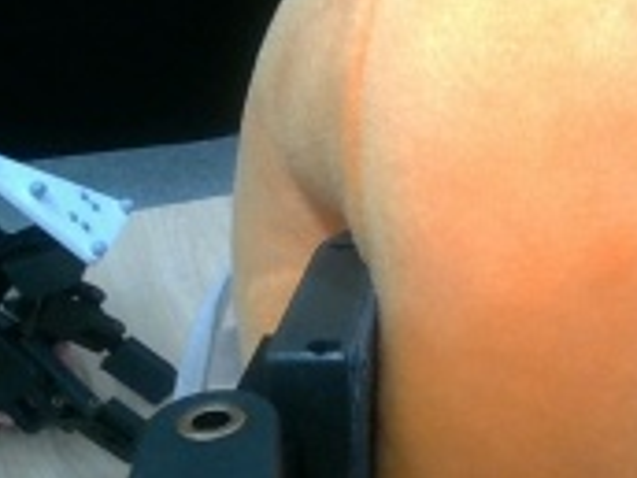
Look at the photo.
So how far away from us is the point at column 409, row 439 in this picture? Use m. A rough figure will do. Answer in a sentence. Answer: The distance between the lens and the point at column 409, row 439 is 0.08 m.
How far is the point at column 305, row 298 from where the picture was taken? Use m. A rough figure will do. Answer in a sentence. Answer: The camera depth at the point at column 305, row 298 is 0.09 m.
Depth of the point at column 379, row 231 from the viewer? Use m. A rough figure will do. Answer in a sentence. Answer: Looking through the camera, the point at column 379, row 231 is about 0.08 m away.
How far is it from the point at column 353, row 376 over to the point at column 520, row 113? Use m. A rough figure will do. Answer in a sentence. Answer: Measured point to point, the point at column 353, row 376 and the point at column 520, row 113 are 0.03 m apart.
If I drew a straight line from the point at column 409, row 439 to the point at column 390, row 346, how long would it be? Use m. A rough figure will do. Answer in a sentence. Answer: A string stretched from the point at column 409, row 439 to the point at column 390, row 346 would measure 0.01 m.
